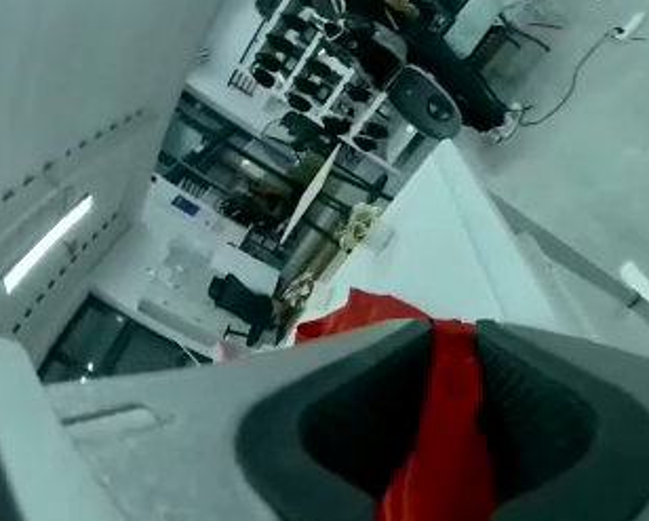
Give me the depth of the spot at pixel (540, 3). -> 67.8 inches
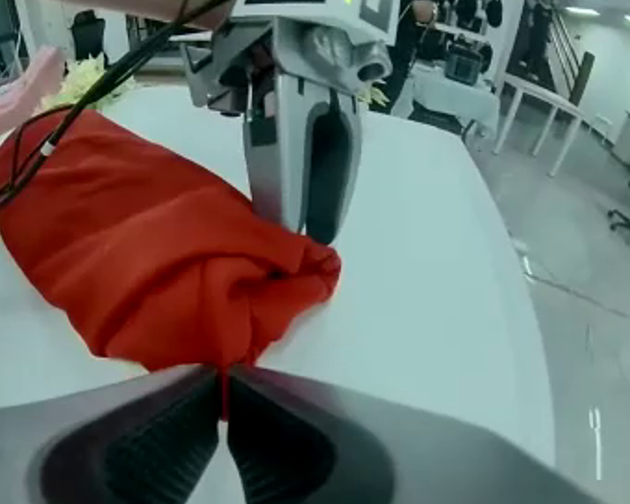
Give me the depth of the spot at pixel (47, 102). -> 12.2 inches
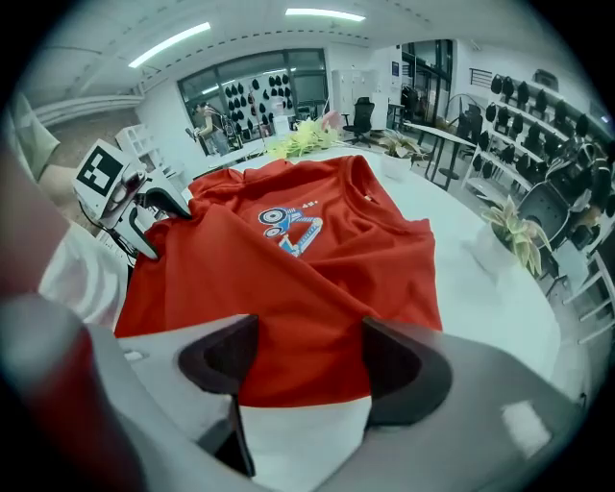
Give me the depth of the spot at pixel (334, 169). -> 10.0 inches
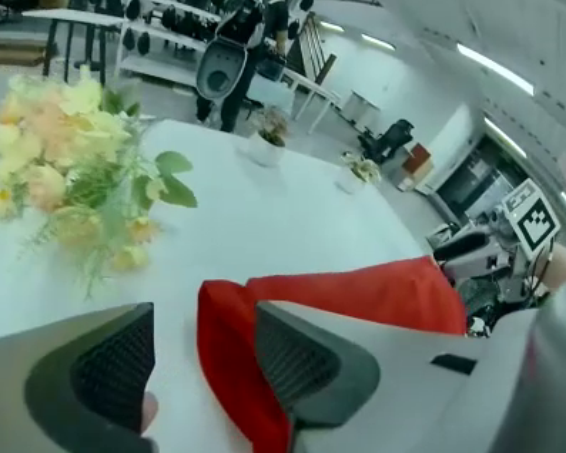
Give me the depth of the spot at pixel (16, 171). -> 3.0 inches
